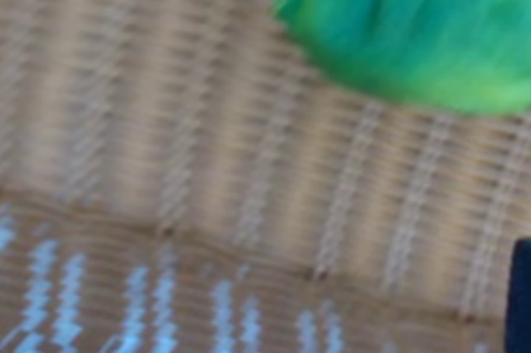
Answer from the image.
Imagine arms parked at each side of the frame. Which arm, left or right, would need to stretch more to reach the tan basket near [53, 94]?
Answer:
Right
After a left-right mirror of this image, would the part of the tan basket near [53, 94] sit in the right or left half?
Answer:
Right
